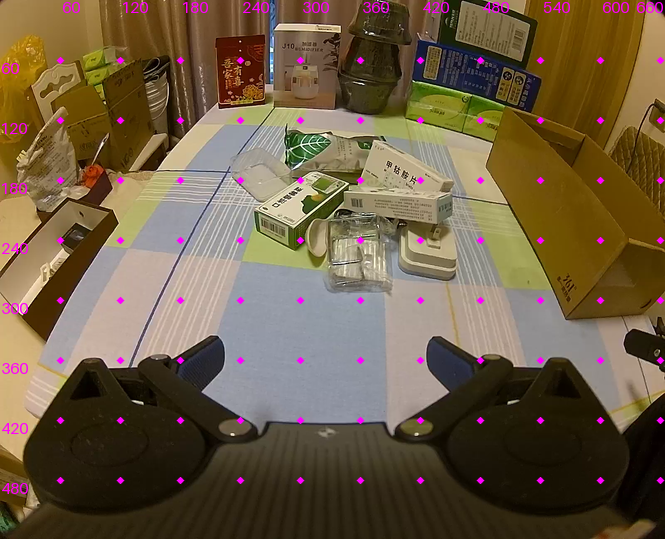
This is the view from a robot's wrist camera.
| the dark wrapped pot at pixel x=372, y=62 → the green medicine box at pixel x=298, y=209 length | 40.2 centimetres |
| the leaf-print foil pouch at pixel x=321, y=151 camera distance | 39.0 centimetres |
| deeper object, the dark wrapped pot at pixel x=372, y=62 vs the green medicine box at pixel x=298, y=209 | the dark wrapped pot |
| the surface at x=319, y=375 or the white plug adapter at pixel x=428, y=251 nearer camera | the surface at x=319, y=375 |
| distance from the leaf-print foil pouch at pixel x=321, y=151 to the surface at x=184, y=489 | 39.8 centimetres |
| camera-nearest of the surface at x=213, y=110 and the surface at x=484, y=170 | the surface at x=484, y=170 |
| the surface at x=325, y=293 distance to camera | 29.4 centimetres |
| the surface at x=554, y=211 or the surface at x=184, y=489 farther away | the surface at x=554, y=211 |
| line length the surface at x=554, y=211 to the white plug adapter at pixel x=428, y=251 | 19.0 centimetres |
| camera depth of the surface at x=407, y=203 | 30.6 centimetres |
